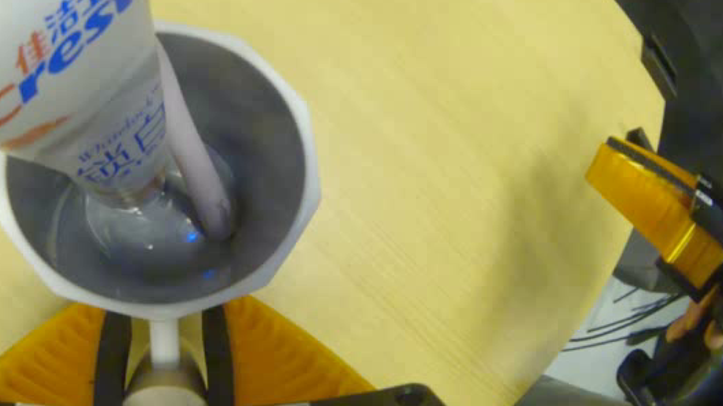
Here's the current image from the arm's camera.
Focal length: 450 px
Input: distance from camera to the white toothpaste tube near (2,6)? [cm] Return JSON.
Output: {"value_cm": 2.9}
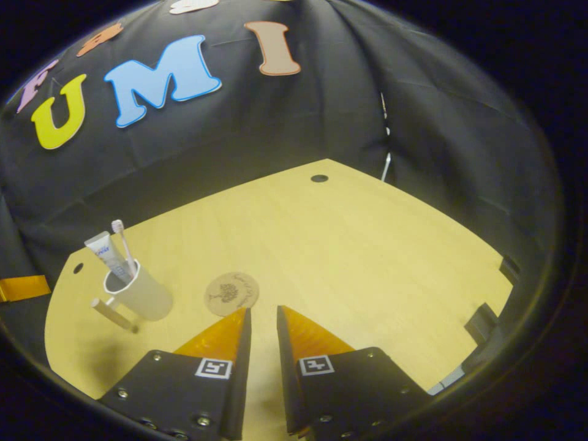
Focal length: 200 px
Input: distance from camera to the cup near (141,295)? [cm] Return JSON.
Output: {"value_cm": 19.8}
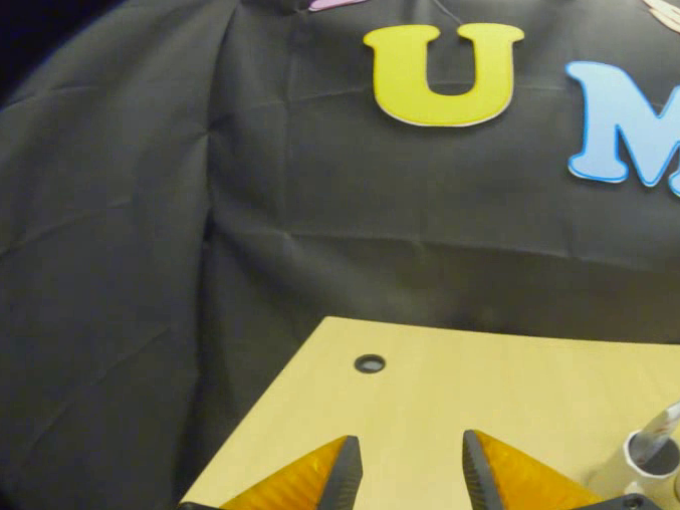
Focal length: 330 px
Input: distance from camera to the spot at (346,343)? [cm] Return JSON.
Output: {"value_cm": 64.2}
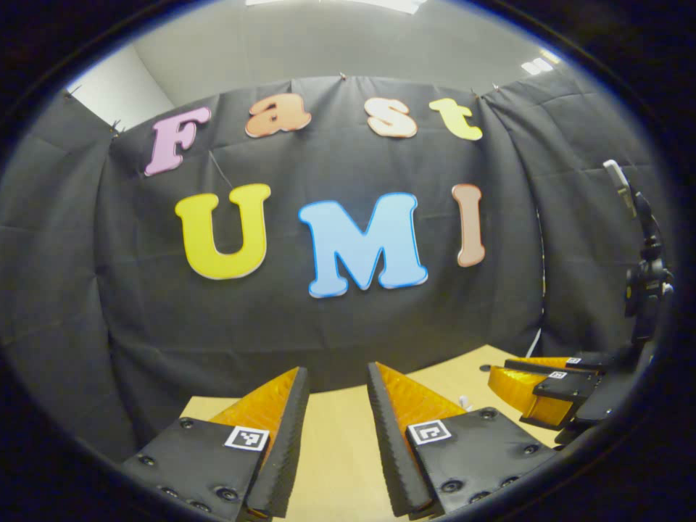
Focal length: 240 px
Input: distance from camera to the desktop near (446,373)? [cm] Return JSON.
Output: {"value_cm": 82.0}
